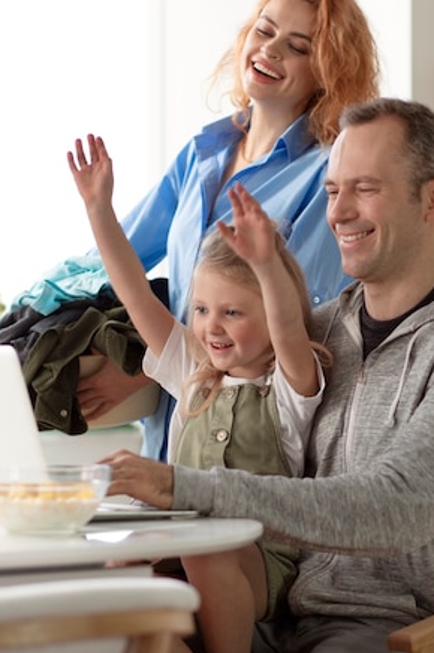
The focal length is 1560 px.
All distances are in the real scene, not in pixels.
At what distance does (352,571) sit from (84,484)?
547mm

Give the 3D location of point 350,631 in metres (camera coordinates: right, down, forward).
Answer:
(0.18, 0.40, 2.05)

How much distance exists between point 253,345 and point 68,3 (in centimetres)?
266

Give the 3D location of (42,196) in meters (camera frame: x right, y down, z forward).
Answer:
(-0.52, -0.39, 4.68)

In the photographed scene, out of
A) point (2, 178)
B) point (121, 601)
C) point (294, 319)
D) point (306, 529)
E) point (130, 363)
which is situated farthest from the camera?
point (2, 178)

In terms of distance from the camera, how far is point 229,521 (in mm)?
1797

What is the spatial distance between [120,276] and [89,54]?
2320 millimetres

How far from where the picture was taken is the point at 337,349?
2249mm

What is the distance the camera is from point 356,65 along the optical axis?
8.71ft

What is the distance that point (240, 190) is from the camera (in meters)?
2.09

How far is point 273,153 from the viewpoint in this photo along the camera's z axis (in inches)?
106

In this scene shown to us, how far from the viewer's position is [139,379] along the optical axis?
271cm

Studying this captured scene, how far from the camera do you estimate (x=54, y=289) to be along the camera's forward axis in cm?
274

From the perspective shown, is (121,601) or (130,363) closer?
(121,601)

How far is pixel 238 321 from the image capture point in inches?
91.1

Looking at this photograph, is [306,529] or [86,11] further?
[86,11]

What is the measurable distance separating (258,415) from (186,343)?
0.35 meters

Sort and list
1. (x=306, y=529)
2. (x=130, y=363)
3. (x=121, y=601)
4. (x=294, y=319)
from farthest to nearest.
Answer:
(x=130, y=363), (x=294, y=319), (x=306, y=529), (x=121, y=601)

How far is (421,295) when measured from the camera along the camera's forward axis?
7.14 ft

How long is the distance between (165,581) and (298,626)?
86cm

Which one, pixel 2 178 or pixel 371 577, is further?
pixel 2 178

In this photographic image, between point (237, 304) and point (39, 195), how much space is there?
8.02ft

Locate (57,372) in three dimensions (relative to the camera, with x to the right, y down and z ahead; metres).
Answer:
(-0.27, 0.08, 2.63)
